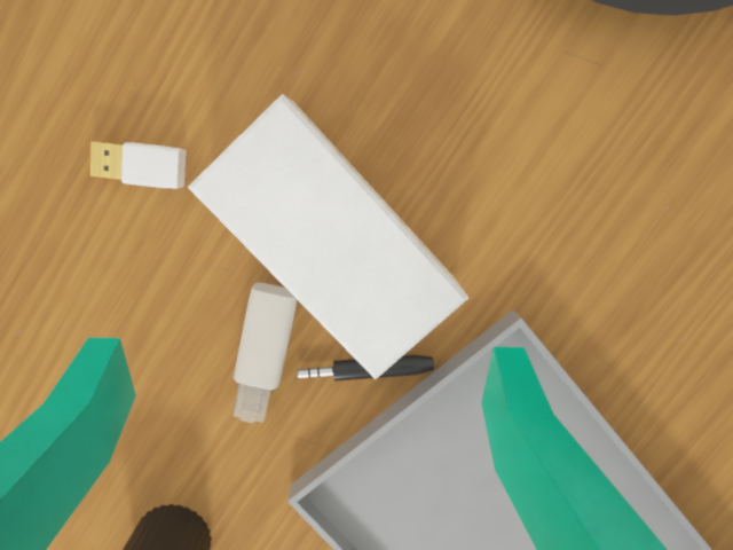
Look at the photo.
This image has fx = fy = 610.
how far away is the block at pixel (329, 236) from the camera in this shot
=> It's about 19.2 cm away.
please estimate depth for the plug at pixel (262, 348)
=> Estimated at 22.0 cm.
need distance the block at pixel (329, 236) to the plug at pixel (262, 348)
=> Close to 5.4 cm.
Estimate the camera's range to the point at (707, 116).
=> Approximately 21.9 cm.
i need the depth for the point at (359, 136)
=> It's roughly 21.9 cm from the lens.
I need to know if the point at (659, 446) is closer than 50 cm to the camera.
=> Yes
